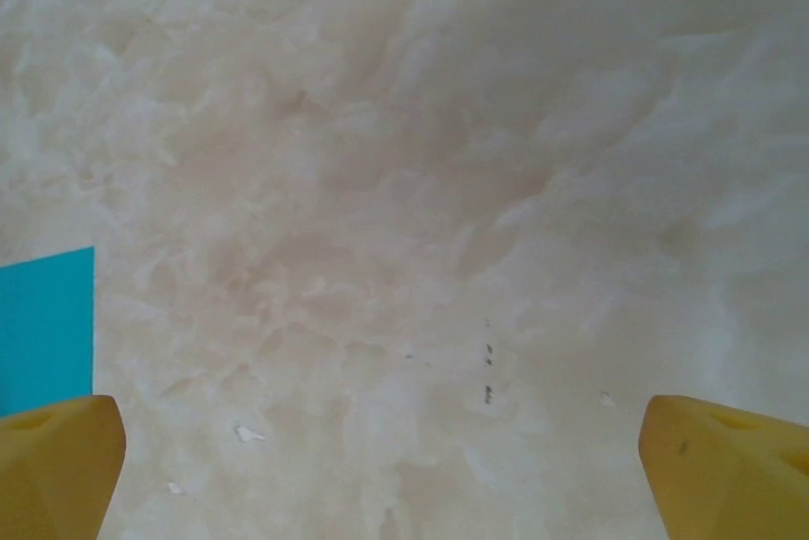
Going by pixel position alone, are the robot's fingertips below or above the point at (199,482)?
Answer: above
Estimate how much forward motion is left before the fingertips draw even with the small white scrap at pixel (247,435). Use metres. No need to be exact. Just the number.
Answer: 0.10
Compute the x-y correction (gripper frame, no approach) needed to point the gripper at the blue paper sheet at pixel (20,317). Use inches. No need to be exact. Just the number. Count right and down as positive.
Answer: [-9, 5]
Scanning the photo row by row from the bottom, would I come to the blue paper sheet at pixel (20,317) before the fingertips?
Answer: no
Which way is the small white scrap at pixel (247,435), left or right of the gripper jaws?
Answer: left
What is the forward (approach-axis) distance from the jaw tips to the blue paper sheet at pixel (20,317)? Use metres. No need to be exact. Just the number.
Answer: 0.20
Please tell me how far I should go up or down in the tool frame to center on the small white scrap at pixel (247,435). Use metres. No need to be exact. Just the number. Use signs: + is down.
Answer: 0.12
